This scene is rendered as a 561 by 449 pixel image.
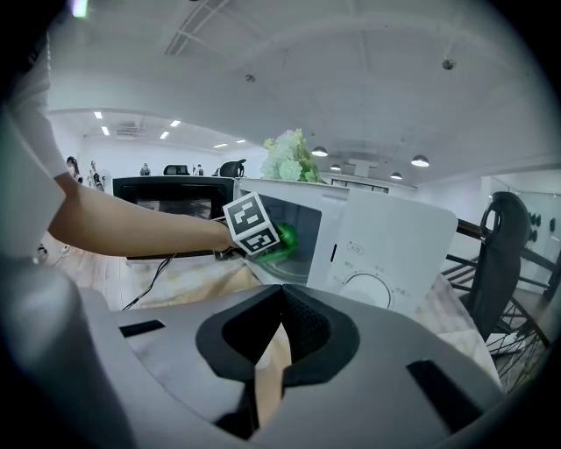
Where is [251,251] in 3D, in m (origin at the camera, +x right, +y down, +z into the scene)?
(-0.056, 0.057, 0.232)

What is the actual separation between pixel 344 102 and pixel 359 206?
405.9cm

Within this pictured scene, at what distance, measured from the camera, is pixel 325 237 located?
0.509ft

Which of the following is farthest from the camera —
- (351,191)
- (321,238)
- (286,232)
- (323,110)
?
(323,110)

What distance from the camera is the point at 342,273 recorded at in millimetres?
105

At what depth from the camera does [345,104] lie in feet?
8.364

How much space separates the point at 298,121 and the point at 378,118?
2.359 meters

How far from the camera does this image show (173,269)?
11.51 inches

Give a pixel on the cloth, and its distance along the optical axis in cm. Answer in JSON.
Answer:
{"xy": [285, 236], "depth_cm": 35.5}

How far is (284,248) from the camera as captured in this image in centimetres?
35.0

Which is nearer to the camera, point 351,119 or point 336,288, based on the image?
point 336,288

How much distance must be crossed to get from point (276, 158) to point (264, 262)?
0.832 feet

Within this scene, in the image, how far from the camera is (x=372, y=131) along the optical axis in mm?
3176

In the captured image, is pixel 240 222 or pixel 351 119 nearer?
pixel 240 222

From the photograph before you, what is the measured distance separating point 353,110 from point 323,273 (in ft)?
14.056

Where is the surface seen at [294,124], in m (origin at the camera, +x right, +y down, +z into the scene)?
(0.420, -3.090, 3.779)

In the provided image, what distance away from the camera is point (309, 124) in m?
3.714

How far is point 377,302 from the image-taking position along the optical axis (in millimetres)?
80
